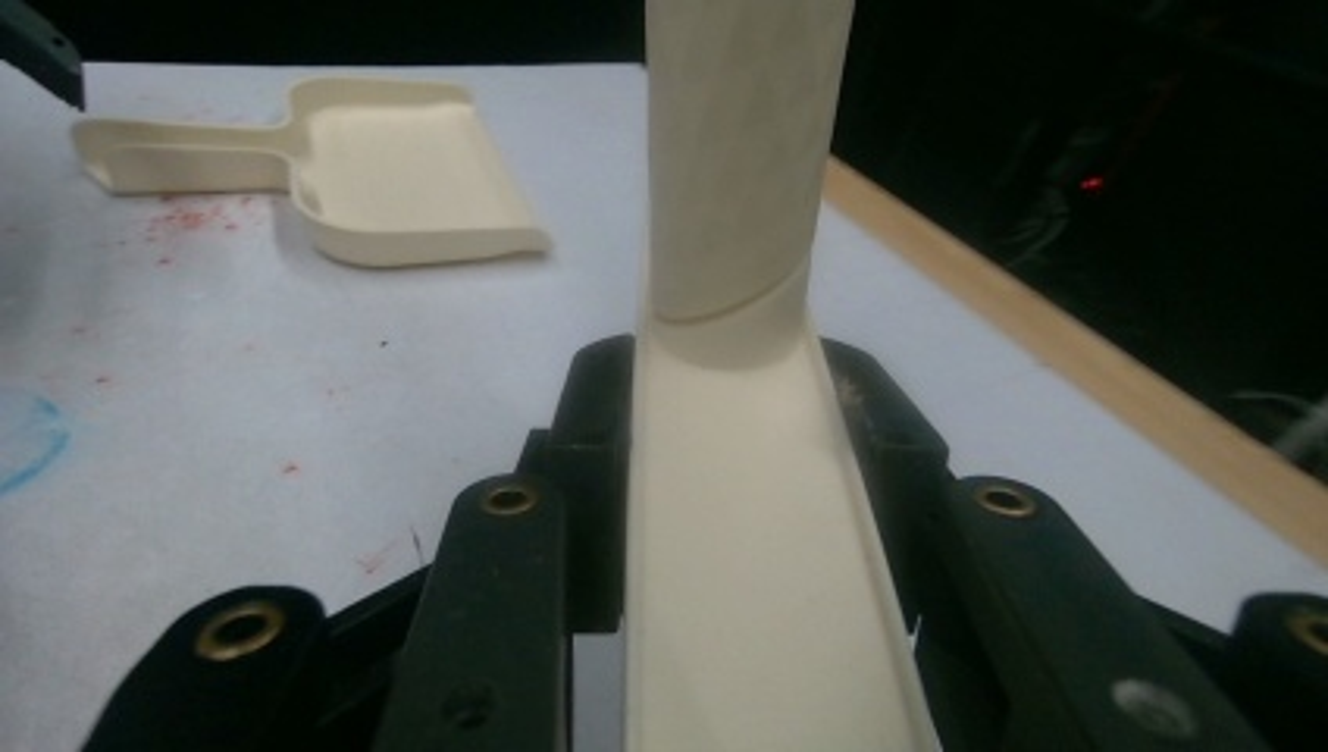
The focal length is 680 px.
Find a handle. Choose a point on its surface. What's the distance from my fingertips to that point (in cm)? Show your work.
Where the fingertips would meet: pixel (716, 415), depth ≈ 11.2 cm
Handle: pixel (145, 158), depth ≈ 28.3 cm
Ahead = object depth - fingertip depth = 28.3 - 11.2 = 17.1 cm
Right of the fingertips ≈ -22.6 cm
Down from the fingertips ≈ -9.8 cm
Total distance = sqrt(ahead^2 + right^2 + down^2) = sqrt(17.1^2 + (-22.6)^2 + (-9.8)^2) = 30.0 cm
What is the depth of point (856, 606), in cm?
7.1
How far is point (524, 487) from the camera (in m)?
0.074
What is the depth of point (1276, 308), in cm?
128.2
